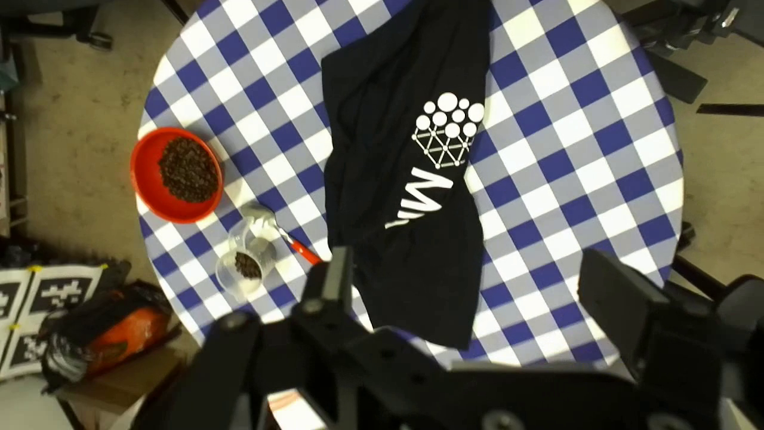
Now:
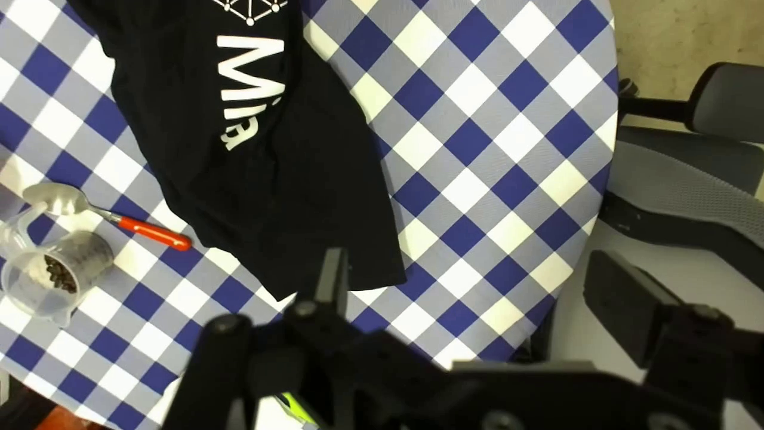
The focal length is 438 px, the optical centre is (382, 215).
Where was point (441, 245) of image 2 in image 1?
[501, 335]
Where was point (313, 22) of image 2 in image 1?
[471, 168]
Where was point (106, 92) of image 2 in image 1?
[319, 163]
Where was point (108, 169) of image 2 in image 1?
[298, 208]
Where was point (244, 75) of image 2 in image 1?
[420, 194]
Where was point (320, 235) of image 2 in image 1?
[421, 300]
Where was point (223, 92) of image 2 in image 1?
[402, 200]
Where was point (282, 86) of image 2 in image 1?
[439, 206]
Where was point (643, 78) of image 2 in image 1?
[703, 227]
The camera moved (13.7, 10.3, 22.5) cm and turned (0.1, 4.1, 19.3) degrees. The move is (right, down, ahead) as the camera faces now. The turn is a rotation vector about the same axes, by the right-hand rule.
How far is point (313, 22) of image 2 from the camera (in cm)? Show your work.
Match in image 1: (471, 168)
Lens distortion: small
With the camera's turn undone = (471, 168) rotated by (-0.1, -4.1, -19.3) degrees = (419, 148)
Shift in y = 148 - 22 = 126 px
Pixels from centre = 148 - 215 = -67 px
Depth = (focal length * move down - pixels from centre * move ahead) / shift = (438 * 10.3 - (-67) * 22.5) / 126 = (4511.4 - (-1507.5)) / 126 = 6018.9 / 126 = 47.8 cm
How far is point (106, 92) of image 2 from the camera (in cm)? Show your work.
Match in image 1: (319, 163)
Lens distortion: small
With the camera's turn undone = (319, 163) rotated by (-0.1, -4.1, -19.3) degrees = (273, 192)
Shift in x = 273 - 106 = 167 px
Pixels from centre = 273 - 382 = -109 px
Depth = (focal length * move right - pixels from centre * move ahead) / shift = (438 * 13.7 - (-109) * 22.5) / 167 = (6000.6 - (-2452.5)) / 167 = 8453.1 / 167 = 50.6 cm
